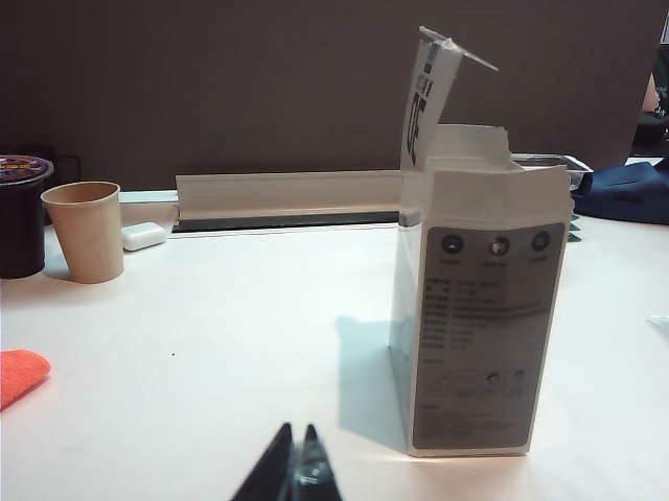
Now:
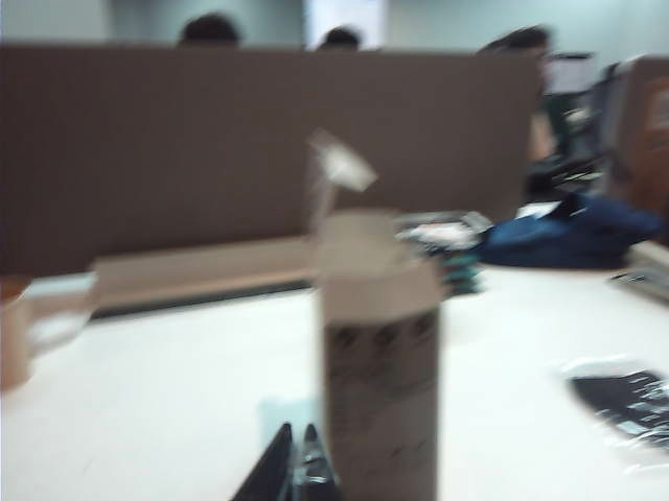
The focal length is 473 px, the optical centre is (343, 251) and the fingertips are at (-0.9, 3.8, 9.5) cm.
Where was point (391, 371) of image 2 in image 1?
[499, 288]
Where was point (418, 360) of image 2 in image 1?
[534, 280]
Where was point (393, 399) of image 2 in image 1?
[498, 319]
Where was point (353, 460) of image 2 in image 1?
[444, 379]
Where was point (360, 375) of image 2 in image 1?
[461, 289]
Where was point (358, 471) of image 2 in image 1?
[447, 391]
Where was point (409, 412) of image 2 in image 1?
[514, 335]
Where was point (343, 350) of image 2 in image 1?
[445, 259]
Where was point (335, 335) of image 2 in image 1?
[437, 241]
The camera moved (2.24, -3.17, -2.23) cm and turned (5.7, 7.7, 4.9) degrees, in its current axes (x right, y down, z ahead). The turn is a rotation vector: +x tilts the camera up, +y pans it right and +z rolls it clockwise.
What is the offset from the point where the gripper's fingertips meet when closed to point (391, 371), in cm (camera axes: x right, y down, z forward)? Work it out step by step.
Match in image 1: (499, 288)
Lens distortion: small
Without the rotation = (499, 288) rotated by (-5.7, -7.7, -4.9) degrees = (437, 323)
Parallax in y = 323 − 371 = -48 px
Pixels from centre = 323 − 251 = 72 px
Depth = (focal length × move down − pixels from centre × move ahead) ÷ parallax = (473 × (-3.17) − 72 × (-2.23)) ÷ (-48) = (-1499.41 − (-160.56)) ÷ (-48) = -1338.85 ÷ (-48) = 27.9 cm
Right of the camera = (x − centre x) × depth ÷ focal length = (391 − 343) × 27.9 ÷ 473 = 2.8 cm
Down from the camera = (y − centre y) × depth ÷ focal length = (371 − 251) × 27.9 ÷ 473 = 7.1 cm
Offset = (right, down, depth) − fingertips = (2.8, 7.1, 27.9) − (-0.9, 3.8, 9.5) = (3.7, 3.3, 18.4) cm
Between the fingers? no
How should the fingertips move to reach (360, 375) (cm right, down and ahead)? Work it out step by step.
Match in image 1: (461, 289)
Lens distortion: small
Without the rotation = (461, 289) rotated by (-5.7, -7.7, -4.9) degrees = (401, 328)
Parallax in y = 328 − 375 = -47 px
Pixels from centre = 328 − 251 = 77 px
Depth = (focal length × move down − pixels from centre × move ahead) ÷ parallax = (473 × (-3.17) − 77 × (-2.23)) ÷ (-47) = (-1499.41 − (-171.71)) ÷ (-47) = -1327.7 ÷ (-47) = 28.2 cm
Right of the camera = (x − centre x) × depth ÷ focal length = (360 − 343) × 28.2 ÷ 473 = 1.0 cm
Down from the camera = (y − centre y) × depth ÷ focal length = (375 − 251) × 28.2 ÷ 473 = 7.4 cm
Offset = (right, down, depth) − fingertips = (1.0, 7.4, 28.2) − (-0.9, 3.8, 9.5) = (1.9, 3.6, 18.7) cm
Between the fingers? no
